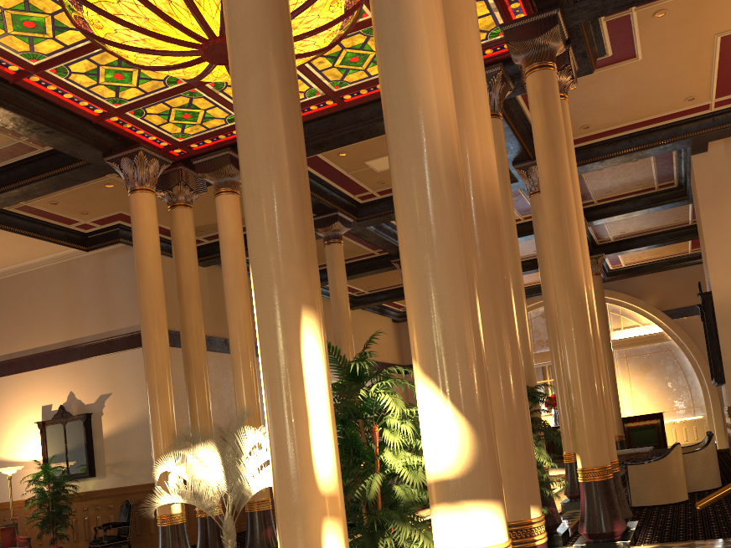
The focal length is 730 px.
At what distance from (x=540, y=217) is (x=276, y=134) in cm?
919

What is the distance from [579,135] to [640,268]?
39.4 ft

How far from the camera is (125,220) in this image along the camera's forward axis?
14.1 meters

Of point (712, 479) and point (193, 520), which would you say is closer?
point (712, 479)

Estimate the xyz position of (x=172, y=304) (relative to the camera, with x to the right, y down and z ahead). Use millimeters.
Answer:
(-3917, 668, 15313)

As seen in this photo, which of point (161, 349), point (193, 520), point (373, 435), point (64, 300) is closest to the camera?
point (373, 435)

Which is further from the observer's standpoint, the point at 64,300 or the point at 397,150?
the point at 64,300

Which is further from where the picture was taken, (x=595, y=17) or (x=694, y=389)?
(x=694, y=389)

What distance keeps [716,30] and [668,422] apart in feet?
52.0

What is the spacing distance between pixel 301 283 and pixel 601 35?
7.31 meters

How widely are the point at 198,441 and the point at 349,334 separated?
4036mm

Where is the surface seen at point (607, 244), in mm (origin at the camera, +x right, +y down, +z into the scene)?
(6641, -805, 19939)

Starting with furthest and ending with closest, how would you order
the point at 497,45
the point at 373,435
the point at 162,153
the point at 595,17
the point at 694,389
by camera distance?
1. the point at 694,389
2. the point at 162,153
3. the point at 497,45
4. the point at 595,17
5. the point at 373,435

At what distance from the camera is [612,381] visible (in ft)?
62.6

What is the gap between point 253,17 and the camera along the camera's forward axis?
13.2 feet

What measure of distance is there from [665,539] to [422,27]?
21.1 feet

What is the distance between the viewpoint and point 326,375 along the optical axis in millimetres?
3667

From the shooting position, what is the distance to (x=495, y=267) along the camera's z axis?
413cm

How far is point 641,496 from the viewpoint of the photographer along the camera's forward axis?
10.4 metres

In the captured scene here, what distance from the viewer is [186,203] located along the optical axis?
11292mm

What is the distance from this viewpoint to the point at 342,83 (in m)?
10.0

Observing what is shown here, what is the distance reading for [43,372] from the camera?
614 inches

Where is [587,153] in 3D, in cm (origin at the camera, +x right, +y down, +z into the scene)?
(388, -210, 1303)
